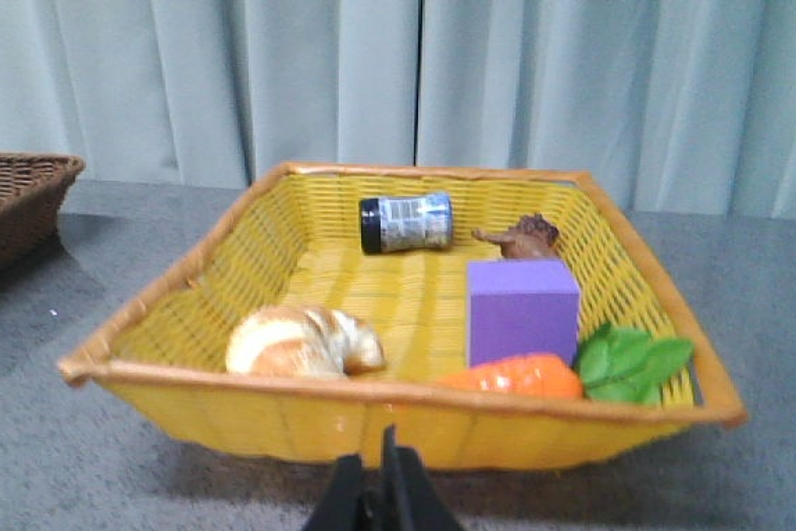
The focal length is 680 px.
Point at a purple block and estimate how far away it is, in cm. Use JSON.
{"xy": [523, 299], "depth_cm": 37.6}
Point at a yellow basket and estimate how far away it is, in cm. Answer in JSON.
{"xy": [284, 246], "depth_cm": 57.0}
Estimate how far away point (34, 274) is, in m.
0.583
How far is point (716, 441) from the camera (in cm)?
37.6
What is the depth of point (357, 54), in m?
0.717
